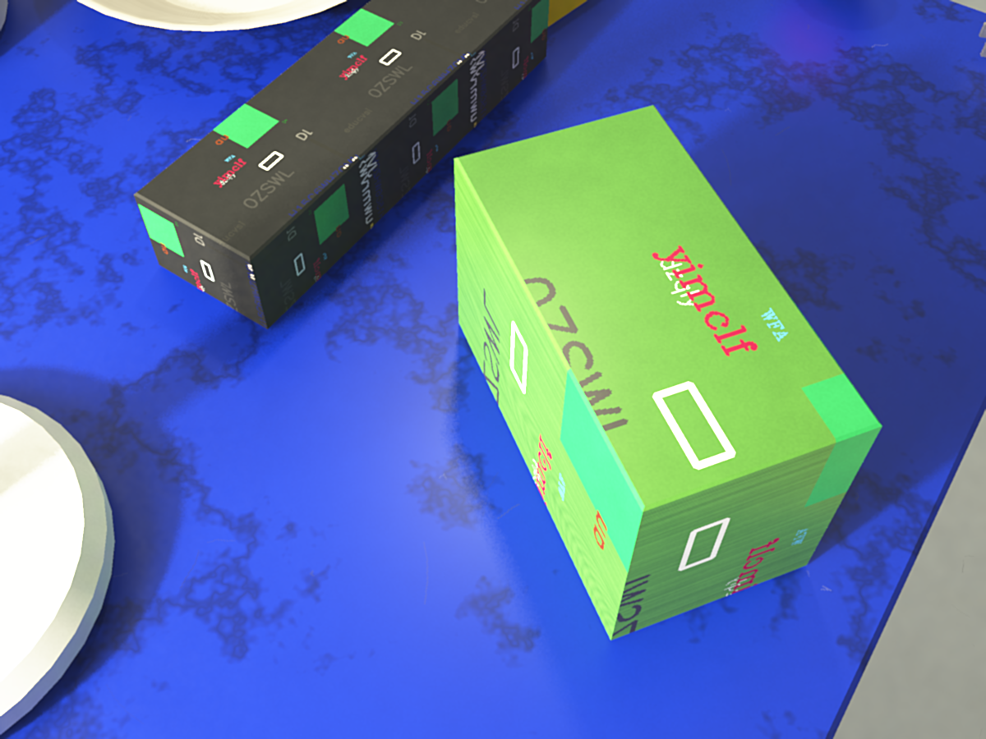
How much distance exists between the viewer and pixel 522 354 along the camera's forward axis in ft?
1.00

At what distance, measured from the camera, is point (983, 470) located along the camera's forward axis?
1231 mm

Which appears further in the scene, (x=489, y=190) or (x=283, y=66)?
(x=283, y=66)

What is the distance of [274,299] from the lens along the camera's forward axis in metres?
0.36

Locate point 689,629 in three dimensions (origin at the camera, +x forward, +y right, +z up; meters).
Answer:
(0.311, 0.055, -0.073)

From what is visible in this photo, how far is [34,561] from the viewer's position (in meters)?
0.30

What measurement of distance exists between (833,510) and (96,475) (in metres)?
0.21

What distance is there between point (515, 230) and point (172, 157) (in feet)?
0.60

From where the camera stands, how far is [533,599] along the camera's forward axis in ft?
1.04

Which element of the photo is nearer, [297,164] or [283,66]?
[297,164]

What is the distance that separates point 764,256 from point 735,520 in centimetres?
14.7

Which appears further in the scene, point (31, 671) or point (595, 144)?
point (595, 144)

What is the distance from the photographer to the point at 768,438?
25.7 cm

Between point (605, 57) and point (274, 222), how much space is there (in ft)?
0.58

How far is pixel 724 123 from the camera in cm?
43.3

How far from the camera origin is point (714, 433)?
0.26 m

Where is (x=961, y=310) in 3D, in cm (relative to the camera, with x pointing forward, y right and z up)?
(37.9, 16.1, 2.0)
